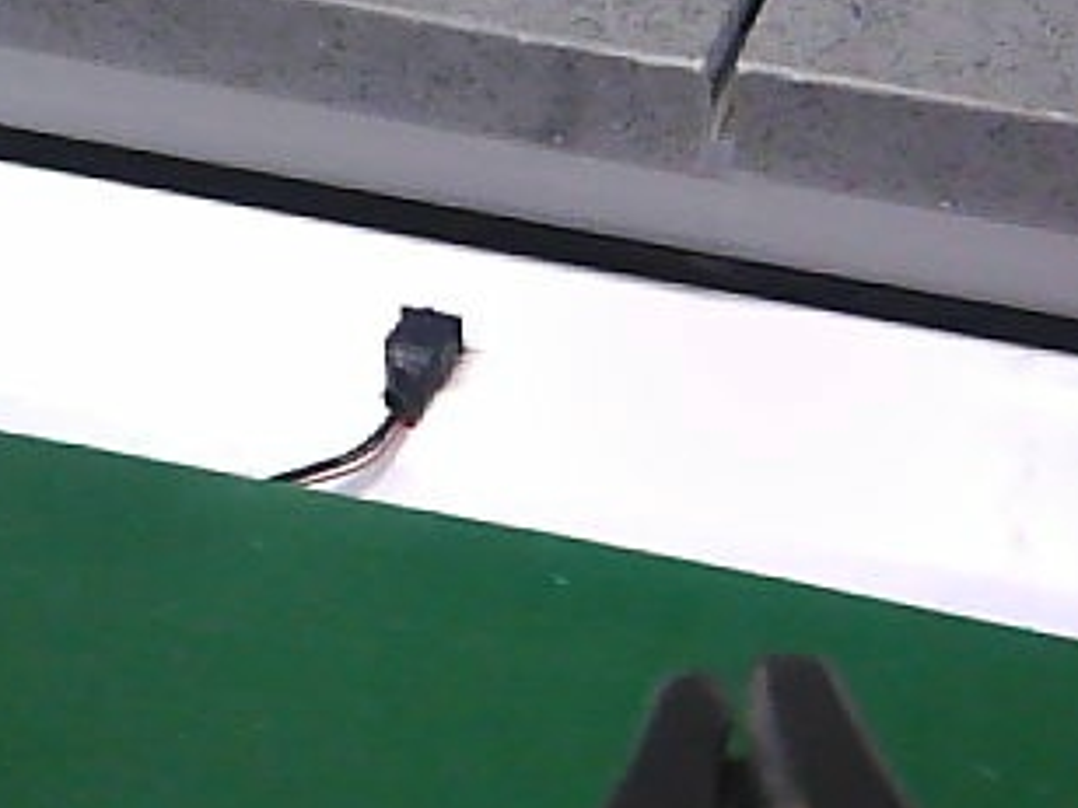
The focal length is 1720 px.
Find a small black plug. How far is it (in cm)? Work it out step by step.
Position in the image: (425, 348)
Opposite edges: (392, 409), (441, 312)
Size in pixels = sqrt((441 - 392)^2 + (409 - 312)^2) = 109 px
Real size: about 3.5 cm
Depth = focal length * real size / size in pixels = 1720 * 3.5 / 109 = 55.2 cm
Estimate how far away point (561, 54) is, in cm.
51.6
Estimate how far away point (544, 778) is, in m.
0.36
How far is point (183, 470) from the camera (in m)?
0.41
